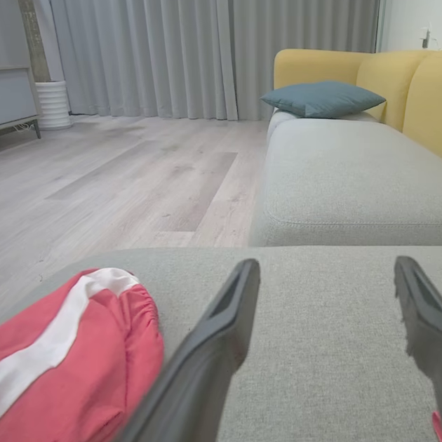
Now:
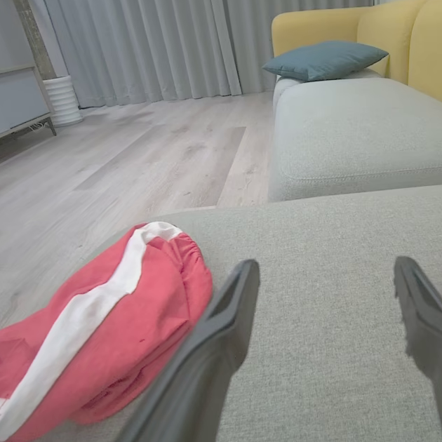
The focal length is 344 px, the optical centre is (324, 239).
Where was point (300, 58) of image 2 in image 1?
[299, 94]
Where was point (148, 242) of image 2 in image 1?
[92, 296]
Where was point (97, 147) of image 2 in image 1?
[80, 156]
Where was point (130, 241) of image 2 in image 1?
[71, 291]
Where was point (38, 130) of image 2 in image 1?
[23, 131]
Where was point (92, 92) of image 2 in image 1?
[86, 99]
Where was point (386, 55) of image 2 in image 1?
[384, 102]
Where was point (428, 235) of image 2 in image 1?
hidden
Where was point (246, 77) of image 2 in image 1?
[244, 104]
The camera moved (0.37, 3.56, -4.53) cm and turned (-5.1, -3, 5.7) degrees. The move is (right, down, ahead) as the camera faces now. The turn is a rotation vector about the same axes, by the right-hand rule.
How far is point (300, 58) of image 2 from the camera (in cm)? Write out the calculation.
Match in image 1: (299, 94)
Lens distortion: small
Without the rotation = (299, 94) rotated by (5.1, 3, -5.7) degrees = (300, 60)
Shift in y = 60 - 58 = 2 px, too small to triangulate
Estimated depth ≈ 166.5 cm
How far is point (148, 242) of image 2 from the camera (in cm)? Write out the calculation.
Match in image 1: (92, 296)
Lens distortion: too large to triangulate
Estimated depth ≈ 33.6 cm
